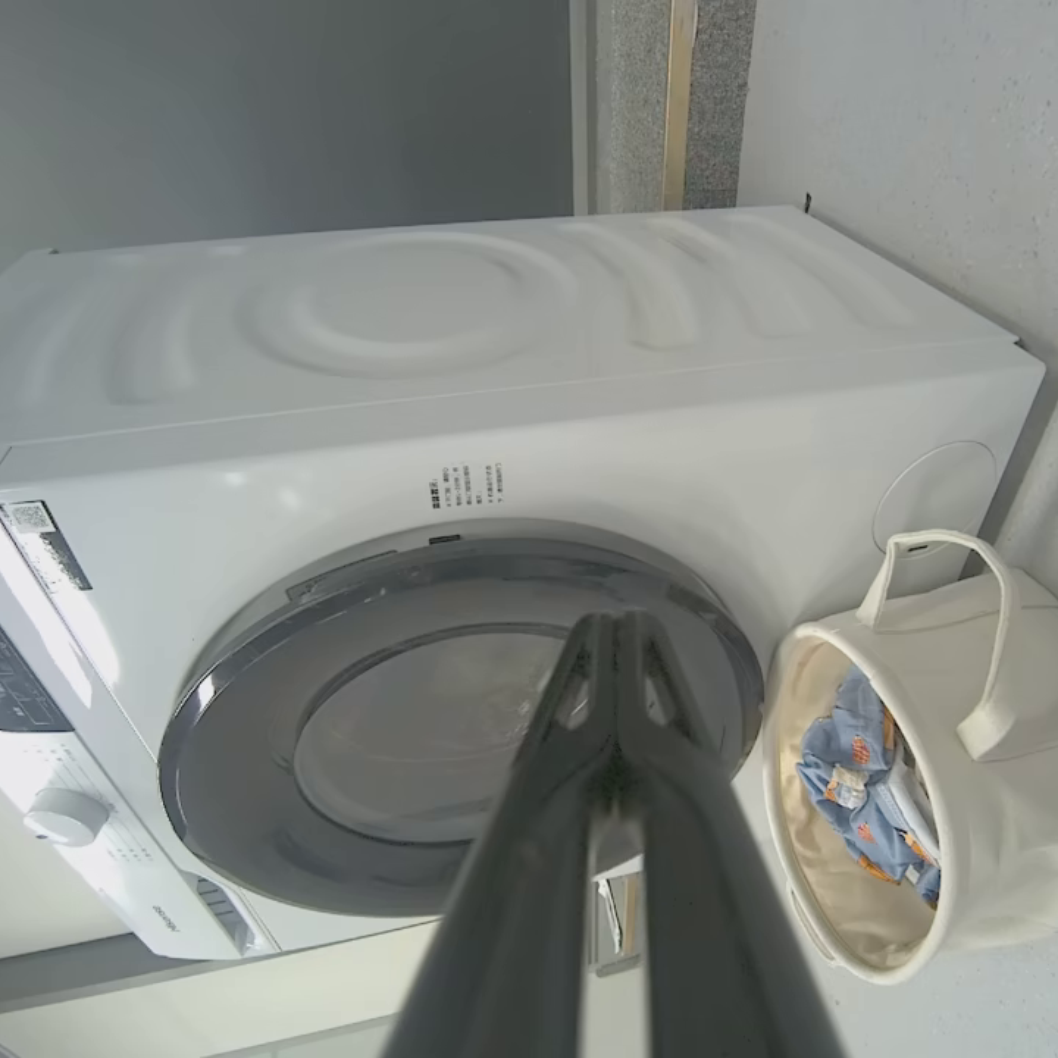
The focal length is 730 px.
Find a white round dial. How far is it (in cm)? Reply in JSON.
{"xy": [65, 817], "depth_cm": 52.0}
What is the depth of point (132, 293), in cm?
53.8
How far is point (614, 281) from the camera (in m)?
0.533
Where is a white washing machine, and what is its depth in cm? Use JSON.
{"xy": [221, 516], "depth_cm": 39.4}
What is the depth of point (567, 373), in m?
0.434
